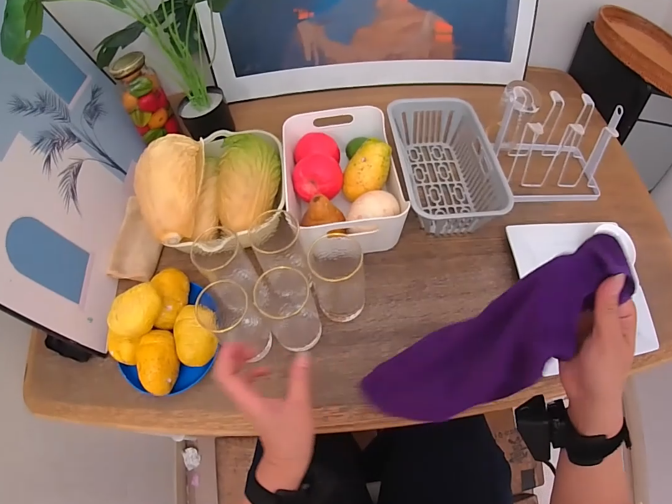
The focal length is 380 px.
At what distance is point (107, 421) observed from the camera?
47.9 cm

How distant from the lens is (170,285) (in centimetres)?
51.6

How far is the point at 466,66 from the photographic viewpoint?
2.513 feet

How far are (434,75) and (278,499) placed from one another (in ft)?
2.771

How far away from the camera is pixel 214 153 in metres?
0.613

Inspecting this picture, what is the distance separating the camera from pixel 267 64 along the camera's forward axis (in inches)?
29.38

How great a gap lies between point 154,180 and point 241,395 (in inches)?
12.95

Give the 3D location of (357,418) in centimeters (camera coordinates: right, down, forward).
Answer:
(2.9, 21.7, 46.6)

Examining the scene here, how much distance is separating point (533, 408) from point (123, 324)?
486 millimetres

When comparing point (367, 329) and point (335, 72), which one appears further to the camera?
point (335, 72)

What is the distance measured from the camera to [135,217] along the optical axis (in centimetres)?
63.3

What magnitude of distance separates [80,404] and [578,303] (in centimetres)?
68.1

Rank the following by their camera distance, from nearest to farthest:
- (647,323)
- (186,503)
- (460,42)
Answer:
(647,323), (460,42), (186,503)

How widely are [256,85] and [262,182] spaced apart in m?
0.342

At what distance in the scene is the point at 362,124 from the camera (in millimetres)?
646

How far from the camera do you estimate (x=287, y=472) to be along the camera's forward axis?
0.324m

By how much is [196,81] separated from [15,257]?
45.9 cm

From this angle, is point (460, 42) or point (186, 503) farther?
point (186, 503)

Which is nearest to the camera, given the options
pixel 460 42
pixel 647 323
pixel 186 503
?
pixel 647 323

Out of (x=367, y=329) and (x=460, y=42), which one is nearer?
(x=367, y=329)

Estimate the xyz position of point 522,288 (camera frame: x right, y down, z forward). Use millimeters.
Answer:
(133, 25, 249)

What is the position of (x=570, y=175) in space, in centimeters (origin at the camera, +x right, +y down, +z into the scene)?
(45.8, -15.4, 63.9)

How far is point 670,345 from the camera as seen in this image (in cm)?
46.6
